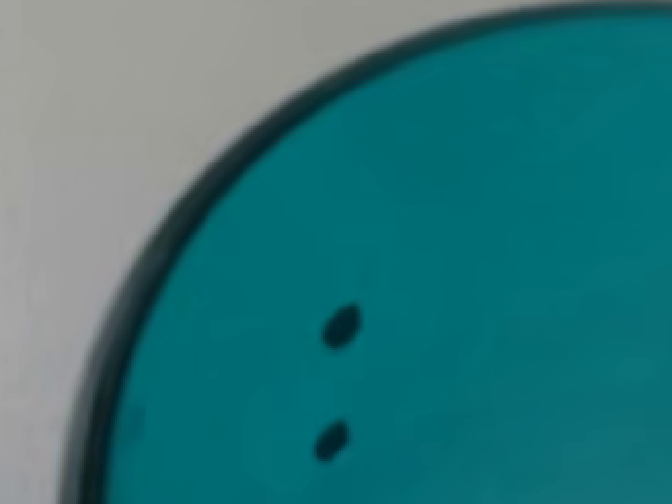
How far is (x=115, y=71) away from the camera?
227 mm

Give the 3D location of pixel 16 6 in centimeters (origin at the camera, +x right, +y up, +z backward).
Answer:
(-6.1, 4.7, -23.3)

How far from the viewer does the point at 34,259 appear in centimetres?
20.0

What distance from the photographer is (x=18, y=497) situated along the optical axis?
175 millimetres

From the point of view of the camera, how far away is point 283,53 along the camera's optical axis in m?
0.233

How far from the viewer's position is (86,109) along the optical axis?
0.221 metres

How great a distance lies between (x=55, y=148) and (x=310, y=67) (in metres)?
0.051

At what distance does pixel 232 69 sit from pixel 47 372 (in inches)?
2.87

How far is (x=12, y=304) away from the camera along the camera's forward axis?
0.195 m

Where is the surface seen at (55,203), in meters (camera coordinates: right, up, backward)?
(-0.048, 0.008, -0.207)

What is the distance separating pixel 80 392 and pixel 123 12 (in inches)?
3.34

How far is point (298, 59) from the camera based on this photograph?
0.232 meters

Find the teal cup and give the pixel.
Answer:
[591,405]

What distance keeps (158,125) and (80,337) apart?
0.154ft

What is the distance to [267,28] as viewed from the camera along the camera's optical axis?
0.237m
